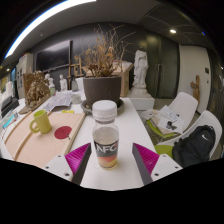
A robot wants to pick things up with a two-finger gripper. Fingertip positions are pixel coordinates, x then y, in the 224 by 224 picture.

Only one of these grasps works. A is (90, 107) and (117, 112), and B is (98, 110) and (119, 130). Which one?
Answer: B

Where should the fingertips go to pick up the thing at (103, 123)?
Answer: [[87, 122], [122, 120]]

